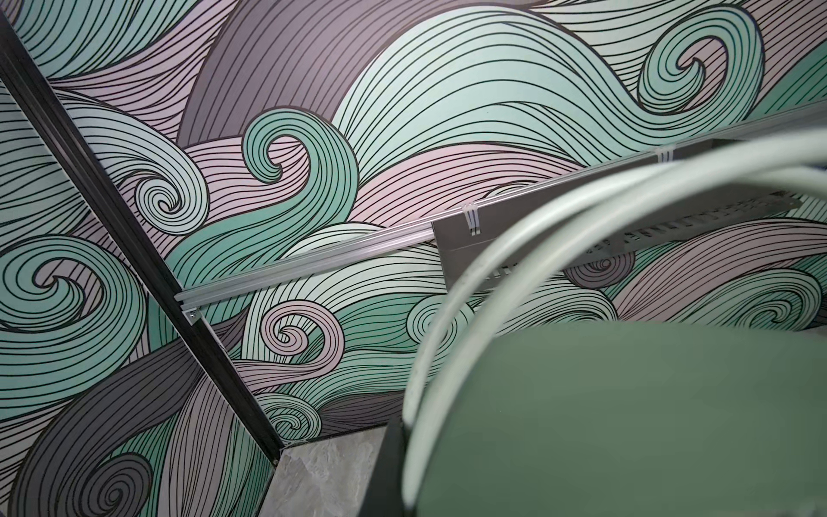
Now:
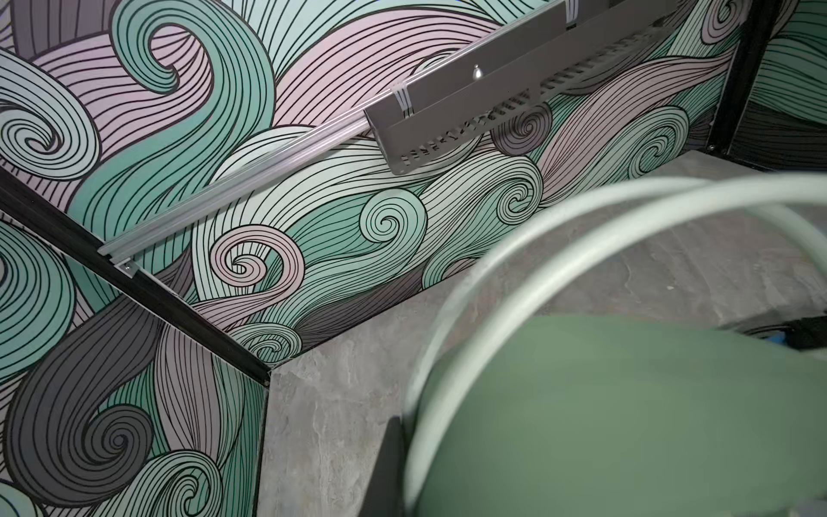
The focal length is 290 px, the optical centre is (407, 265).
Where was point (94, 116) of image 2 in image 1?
[211, 192]
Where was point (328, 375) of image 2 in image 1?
[336, 478]
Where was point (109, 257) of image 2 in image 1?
[181, 304]
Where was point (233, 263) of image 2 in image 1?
[280, 331]
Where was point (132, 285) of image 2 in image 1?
[190, 332]
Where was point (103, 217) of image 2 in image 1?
[189, 269]
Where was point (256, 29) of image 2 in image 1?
[353, 145]
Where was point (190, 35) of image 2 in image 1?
[300, 144]
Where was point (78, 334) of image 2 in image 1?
[128, 370]
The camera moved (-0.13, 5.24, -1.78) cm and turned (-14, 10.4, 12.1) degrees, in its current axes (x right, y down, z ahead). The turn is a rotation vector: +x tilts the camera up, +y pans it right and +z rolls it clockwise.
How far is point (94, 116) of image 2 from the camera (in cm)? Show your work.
In image 1: (211, 192)
Lens distortion: small, but non-square pixels can throw off triangulation
Depth by eye ≈ 39.2 cm
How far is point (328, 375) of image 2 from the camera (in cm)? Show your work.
In image 1: (336, 478)
Lens distortion: small, but non-square pixels can throw off triangulation
Depth by eye ≈ 64.1 cm
